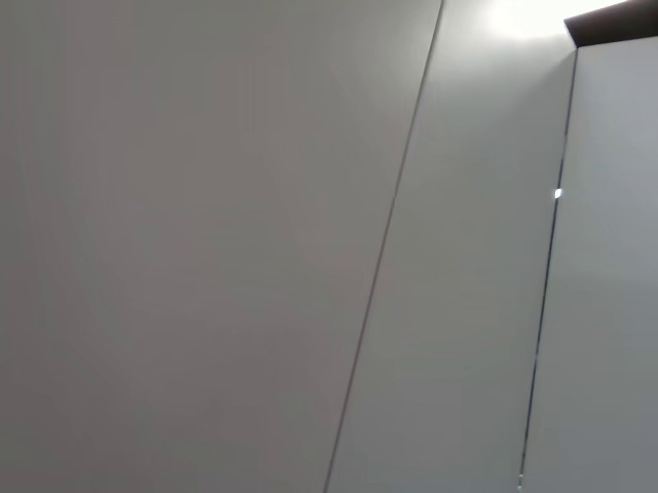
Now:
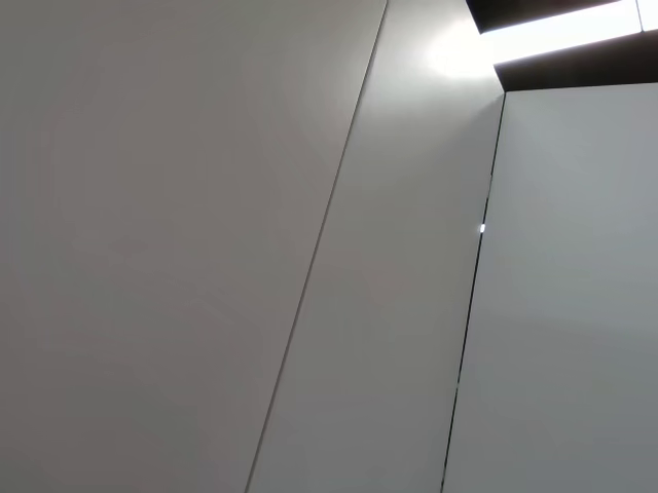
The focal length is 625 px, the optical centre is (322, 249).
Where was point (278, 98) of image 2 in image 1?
[345, 73]
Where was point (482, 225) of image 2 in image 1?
[557, 190]
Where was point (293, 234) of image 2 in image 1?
[365, 207]
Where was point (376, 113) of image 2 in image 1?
[443, 81]
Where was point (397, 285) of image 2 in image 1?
[470, 253]
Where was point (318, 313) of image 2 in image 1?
[392, 284]
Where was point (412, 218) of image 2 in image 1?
[484, 185]
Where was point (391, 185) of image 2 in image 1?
[460, 153]
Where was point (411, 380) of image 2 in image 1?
[488, 348]
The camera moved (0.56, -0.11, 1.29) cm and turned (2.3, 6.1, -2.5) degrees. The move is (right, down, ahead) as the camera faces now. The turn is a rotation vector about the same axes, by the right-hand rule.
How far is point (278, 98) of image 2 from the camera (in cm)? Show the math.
Match in image 1: (345, 73)
Lens distortion: small
With the camera's turn undone = (345, 73) rotated by (-2.3, -6.1, 2.5) degrees = (286, 99)
Disparity in x = 286 − 278 = 8 px, too small to triangulate
Estimated depth ≈ 52.6 cm
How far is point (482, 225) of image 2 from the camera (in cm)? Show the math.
Match in image 1: (557, 190)
Lens distortion: small
With the camera's turn undone = (557, 190) rotated by (-2.3, -6.1, 2.5) degrees = (485, 225)
Disparity in x = 485 − 482 = 3 px, too small to triangulate
Estimated depth ≈ 100.6 cm
